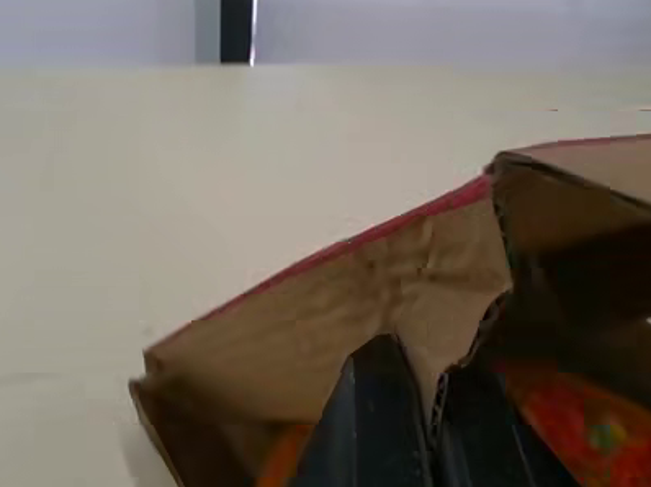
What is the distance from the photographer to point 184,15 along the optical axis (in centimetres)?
81.0

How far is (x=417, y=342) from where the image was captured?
0.083 meters

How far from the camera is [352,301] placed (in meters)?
0.107

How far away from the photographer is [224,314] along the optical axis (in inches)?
5.91

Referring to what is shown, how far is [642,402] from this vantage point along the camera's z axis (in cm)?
25.6

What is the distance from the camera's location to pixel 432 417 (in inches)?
2.79

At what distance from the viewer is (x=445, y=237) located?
0.082 meters

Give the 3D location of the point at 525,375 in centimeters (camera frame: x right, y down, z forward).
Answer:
(7.9, 5.2, 24.8)

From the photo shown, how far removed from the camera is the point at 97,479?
0.222 meters

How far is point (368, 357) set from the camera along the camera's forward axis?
80 millimetres

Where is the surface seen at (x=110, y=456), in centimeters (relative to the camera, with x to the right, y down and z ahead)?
(-7.8, 7.8, 23.1)

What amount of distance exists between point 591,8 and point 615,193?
101.4 cm

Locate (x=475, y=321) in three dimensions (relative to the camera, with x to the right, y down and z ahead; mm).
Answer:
(18, 9, 75)
